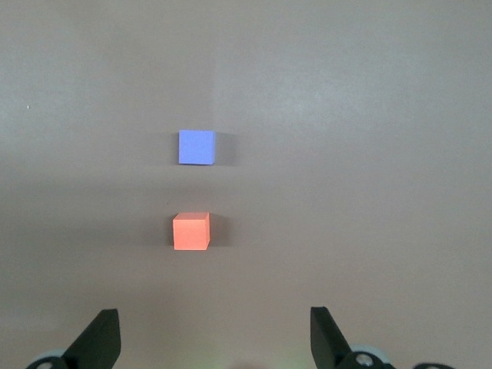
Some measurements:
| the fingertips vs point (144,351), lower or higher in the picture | Higher. |
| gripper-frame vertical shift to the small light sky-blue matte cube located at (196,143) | 102 mm up. |
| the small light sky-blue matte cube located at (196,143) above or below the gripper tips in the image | Above. |
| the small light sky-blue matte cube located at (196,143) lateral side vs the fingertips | Left. |
